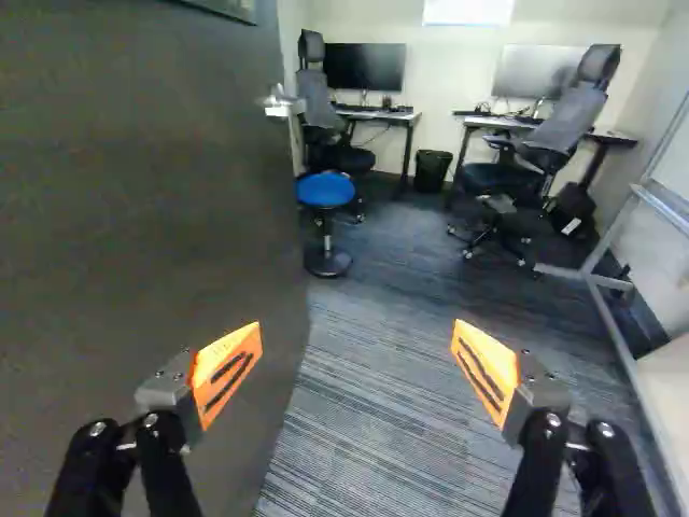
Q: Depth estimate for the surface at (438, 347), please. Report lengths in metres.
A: Its depth is about 1.226 m.
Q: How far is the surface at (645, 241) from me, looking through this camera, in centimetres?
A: I'd say 148.1 cm.
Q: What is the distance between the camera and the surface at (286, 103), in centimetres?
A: Estimated at 58.2 cm.
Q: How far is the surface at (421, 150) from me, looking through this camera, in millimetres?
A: It's about 2673 mm away.
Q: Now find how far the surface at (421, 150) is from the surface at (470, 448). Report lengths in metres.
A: About 2.600 m apart.
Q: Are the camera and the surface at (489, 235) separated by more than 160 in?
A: no
